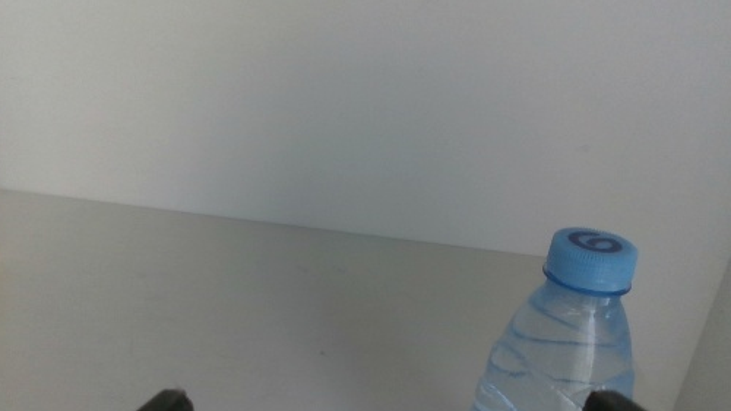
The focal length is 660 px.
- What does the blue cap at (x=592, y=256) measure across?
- 3.0 cm wide.
